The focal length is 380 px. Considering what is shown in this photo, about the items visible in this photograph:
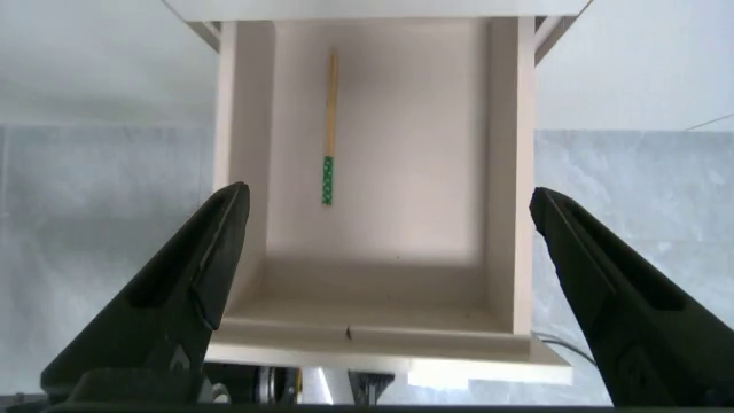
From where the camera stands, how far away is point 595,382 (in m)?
0.865

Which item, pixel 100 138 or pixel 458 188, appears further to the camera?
pixel 100 138

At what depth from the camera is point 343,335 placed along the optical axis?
0.394 m

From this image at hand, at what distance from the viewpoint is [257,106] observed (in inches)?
20.28

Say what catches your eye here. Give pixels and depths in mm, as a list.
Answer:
- open white drawer [512, 172]: 426 mm

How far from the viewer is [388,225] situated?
1.796 ft

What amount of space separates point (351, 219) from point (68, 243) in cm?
88.7

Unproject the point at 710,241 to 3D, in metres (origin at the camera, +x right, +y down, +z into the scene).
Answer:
(0.770, 0.076, 0.830)

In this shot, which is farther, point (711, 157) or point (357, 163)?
point (711, 157)

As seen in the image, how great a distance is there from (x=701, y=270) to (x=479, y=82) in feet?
2.415

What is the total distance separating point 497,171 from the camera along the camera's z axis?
18.98 inches

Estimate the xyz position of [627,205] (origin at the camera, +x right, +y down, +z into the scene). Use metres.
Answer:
(0.590, -0.004, 0.837)

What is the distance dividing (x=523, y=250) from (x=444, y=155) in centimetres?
19.6

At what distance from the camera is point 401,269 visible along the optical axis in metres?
0.541

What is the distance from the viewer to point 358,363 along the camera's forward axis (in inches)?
14.04

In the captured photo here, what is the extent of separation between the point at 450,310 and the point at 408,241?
0.110 m

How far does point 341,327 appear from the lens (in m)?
0.398
